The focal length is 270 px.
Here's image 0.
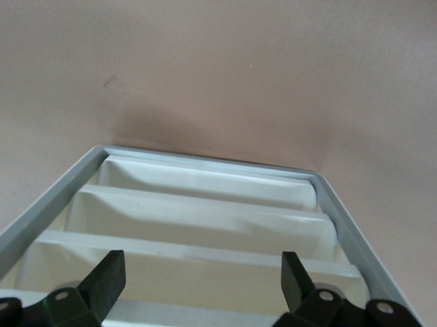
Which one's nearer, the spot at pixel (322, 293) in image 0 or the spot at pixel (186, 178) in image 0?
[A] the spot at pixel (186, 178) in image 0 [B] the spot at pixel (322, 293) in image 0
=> B
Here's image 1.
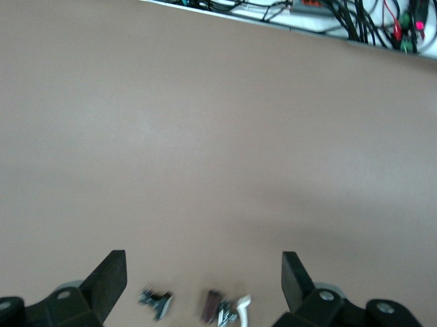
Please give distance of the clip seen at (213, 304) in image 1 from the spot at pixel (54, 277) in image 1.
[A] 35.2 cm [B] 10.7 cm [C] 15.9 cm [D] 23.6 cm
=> A
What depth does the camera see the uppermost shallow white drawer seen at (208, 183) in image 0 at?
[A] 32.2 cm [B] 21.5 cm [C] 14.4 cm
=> A
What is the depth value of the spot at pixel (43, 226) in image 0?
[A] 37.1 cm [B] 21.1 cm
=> B
